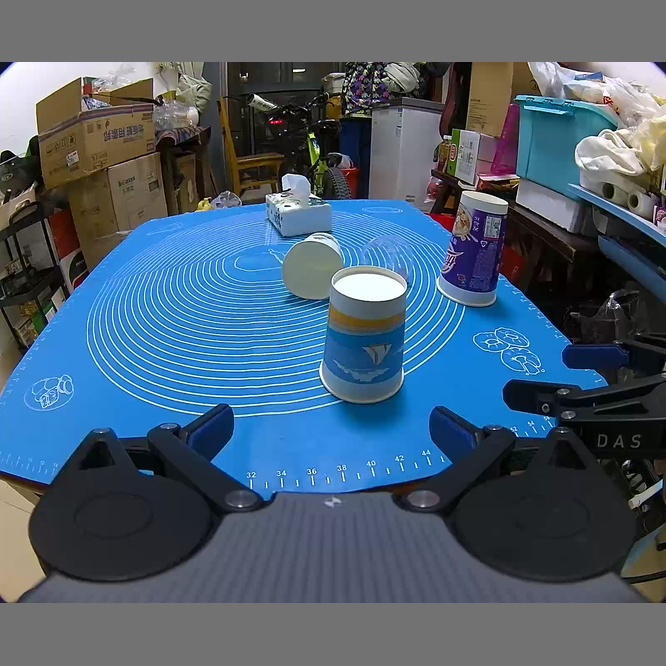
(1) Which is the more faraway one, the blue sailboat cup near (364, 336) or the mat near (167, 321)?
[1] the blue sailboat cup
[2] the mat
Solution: 2
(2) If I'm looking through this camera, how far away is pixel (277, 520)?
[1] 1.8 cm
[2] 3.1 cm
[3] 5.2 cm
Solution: 3
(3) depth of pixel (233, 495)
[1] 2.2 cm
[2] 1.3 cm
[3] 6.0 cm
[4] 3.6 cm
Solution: 3
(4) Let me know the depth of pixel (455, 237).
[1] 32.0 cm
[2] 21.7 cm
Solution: 1
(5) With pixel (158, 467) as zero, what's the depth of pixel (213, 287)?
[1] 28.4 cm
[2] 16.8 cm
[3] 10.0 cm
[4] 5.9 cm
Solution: 1
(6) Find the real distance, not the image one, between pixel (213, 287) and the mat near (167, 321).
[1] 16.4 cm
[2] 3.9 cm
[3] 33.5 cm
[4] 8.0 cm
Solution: 4
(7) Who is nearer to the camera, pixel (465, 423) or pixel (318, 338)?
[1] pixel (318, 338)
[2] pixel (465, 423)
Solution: 2
